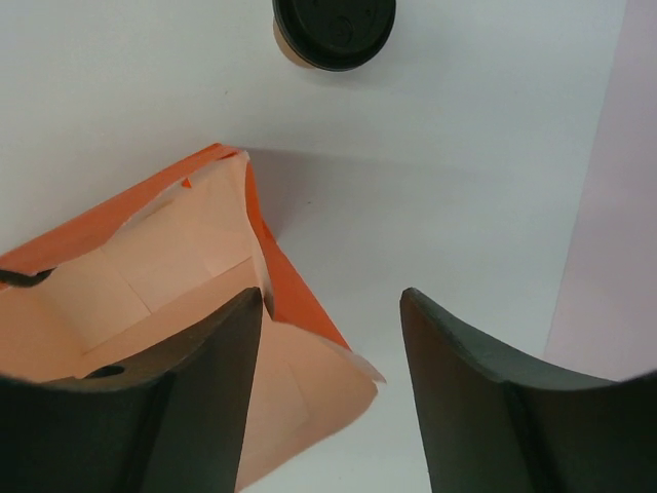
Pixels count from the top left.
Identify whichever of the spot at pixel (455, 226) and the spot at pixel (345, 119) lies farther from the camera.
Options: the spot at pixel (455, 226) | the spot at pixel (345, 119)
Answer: the spot at pixel (455, 226)
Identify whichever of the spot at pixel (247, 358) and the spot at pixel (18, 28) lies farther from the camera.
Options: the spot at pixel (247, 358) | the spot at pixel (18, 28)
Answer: the spot at pixel (18, 28)
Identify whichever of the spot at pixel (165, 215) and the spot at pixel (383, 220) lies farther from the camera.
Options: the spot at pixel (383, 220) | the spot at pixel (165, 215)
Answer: the spot at pixel (383, 220)
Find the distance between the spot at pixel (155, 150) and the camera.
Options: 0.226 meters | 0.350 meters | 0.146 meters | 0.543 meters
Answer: 0.350 meters
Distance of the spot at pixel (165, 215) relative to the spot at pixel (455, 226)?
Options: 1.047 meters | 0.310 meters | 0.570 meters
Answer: 0.310 meters
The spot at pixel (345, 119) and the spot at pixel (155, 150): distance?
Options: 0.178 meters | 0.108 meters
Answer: 0.178 meters
